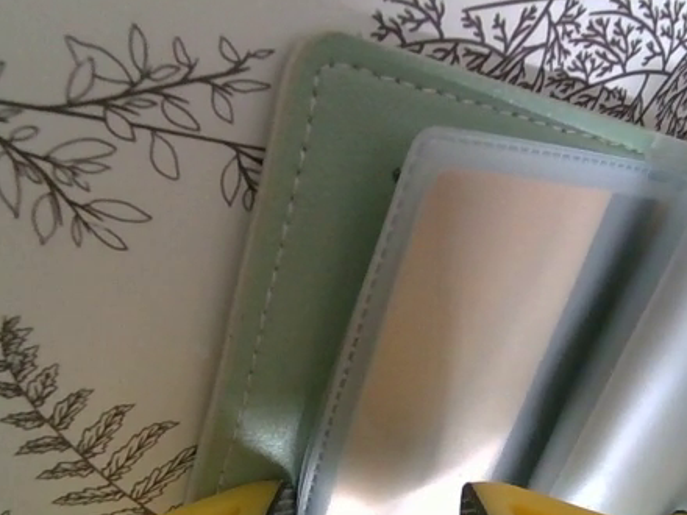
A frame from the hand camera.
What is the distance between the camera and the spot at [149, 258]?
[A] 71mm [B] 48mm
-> [A]
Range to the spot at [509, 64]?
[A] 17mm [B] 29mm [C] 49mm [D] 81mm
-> [D]
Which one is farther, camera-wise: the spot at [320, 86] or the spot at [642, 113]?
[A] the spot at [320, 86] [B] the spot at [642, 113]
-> [B]
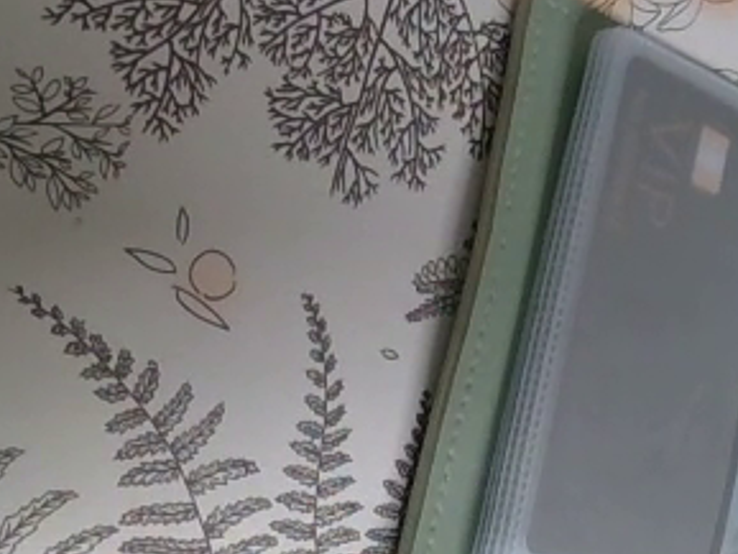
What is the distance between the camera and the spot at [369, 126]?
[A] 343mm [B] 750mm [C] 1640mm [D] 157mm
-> [D]
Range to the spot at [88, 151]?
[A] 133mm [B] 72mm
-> [A]
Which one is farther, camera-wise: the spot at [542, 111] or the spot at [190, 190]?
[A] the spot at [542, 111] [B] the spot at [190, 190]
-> [A]
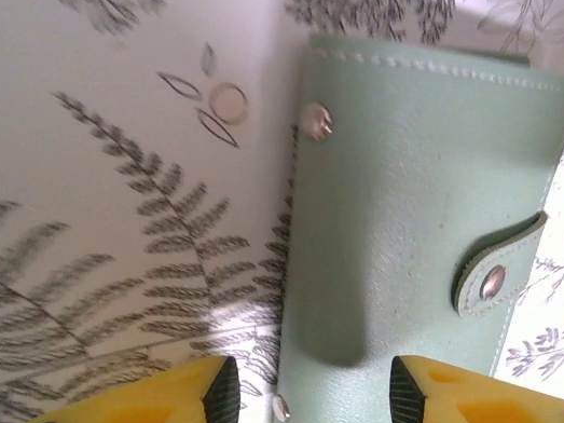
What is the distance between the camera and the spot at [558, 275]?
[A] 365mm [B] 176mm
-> [B]
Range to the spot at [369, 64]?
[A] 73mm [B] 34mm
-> [A]
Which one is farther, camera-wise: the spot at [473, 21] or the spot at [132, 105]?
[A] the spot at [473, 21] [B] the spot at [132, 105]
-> [A]
